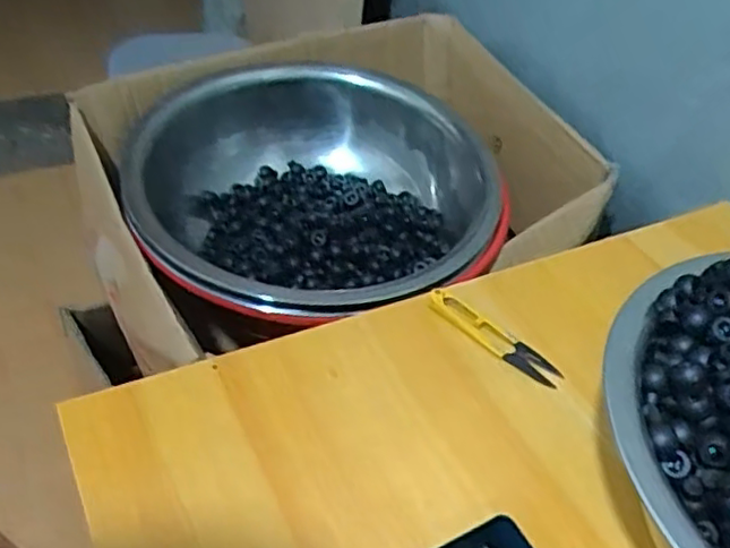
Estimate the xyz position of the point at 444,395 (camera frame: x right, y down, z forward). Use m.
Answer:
(0.050, 0.076, 0.451)

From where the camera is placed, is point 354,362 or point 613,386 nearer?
point 613,386

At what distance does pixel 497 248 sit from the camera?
0.611 metres

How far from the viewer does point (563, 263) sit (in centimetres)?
58.5

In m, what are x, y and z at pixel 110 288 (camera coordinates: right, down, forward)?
(-0.209, 0.012, 0.590)

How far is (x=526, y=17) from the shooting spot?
1.047 m

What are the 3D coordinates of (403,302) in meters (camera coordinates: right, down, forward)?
(0.028, 0.021, 0.517)

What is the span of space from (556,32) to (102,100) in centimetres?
70.2

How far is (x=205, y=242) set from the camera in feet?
2.229

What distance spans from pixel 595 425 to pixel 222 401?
23.6 centimetres

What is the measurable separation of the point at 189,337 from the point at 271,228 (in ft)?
0.606

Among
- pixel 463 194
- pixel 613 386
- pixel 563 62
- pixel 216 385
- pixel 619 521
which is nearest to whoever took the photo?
pixel 613 386

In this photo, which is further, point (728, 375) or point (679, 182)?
point (679, 182)

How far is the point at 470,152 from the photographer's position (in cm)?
68.8

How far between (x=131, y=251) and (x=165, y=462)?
0.220 meters

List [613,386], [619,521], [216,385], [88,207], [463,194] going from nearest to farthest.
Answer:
[613,386] → [619,521] → [216,385] → [88,207] → [463,194]

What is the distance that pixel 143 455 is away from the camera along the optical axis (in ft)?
1.341

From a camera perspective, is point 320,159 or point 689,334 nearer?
point 689,334

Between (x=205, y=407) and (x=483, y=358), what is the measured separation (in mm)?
183

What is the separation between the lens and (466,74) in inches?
32.00

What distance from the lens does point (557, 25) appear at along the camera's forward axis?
3.547 feet

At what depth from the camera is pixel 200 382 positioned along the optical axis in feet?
1.479

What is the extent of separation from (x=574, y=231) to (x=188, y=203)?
38.1cm
